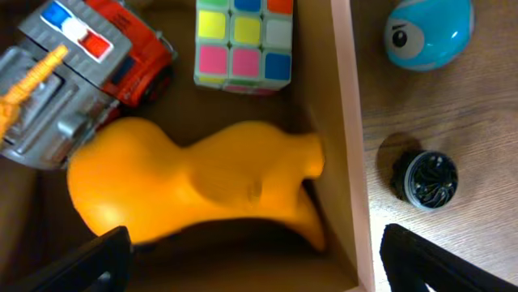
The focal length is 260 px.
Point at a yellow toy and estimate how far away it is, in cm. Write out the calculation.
Pixel: (151, 186)
Edge pixels: (68, 178), (301, 186)
Apparent size = √((301 − 68)² + (186 − 178)²) = 233 px
Real size ≈ 12.4 cm
Depth = focal length × real size / apparent size = 260 × 12.4 / 233 = 13.8 cm
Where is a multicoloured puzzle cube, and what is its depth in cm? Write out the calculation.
Pixel: (244, 27)
Edge pixels: (196, 45), (290, 47)
Apparent size = √((290 − 196)² + (47 − 45)²) = 94 px
Real size ≈ 5.5 cm
Depth = focal length × real size / apparent size = 260 × 5.5 / 94 = 15.2 cm
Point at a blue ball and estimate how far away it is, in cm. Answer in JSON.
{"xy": [430, 24], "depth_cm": 18.6}
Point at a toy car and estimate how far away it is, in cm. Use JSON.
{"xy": [114, 70], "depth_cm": 12.9}
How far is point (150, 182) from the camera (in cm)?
13.3
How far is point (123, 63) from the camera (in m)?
0.14
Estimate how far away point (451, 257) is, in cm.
6.8
